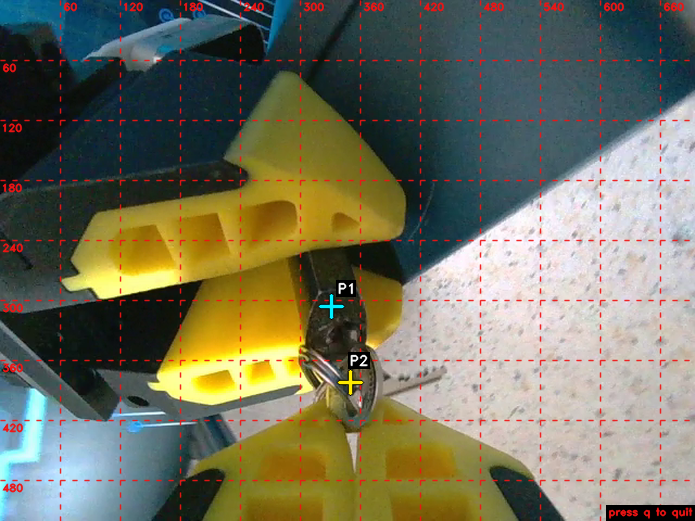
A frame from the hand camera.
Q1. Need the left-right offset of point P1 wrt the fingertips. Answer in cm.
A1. 0.5 centimetres to the left.

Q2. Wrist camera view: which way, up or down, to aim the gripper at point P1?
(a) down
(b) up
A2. b

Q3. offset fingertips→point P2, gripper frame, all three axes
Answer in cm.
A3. 0.1 centimetres to the left, 1.7 centimetres up and 0.6 centimetres back.

